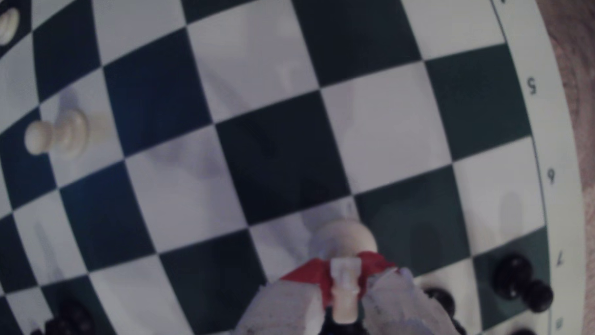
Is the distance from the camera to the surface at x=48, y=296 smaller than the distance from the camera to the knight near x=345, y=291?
No.
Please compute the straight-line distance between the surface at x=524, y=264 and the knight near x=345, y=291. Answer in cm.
It comes to 8.1cm.
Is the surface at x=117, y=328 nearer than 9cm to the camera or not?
No.
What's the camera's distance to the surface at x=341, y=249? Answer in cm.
Somewhere near 11.7cm.
